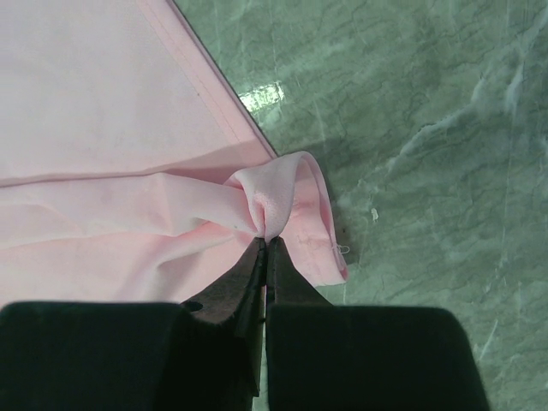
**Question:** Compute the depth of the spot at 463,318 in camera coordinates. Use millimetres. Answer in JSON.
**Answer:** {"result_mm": 209}

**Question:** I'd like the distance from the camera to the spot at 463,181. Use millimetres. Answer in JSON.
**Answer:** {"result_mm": 182}

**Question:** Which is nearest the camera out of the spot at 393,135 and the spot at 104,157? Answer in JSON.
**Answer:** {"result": "spot at 393,135"}

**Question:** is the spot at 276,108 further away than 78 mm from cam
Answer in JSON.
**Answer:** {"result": true}

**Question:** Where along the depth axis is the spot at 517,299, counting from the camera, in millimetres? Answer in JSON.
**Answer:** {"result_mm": 196}

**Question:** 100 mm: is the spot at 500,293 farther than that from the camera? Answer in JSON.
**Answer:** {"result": true}

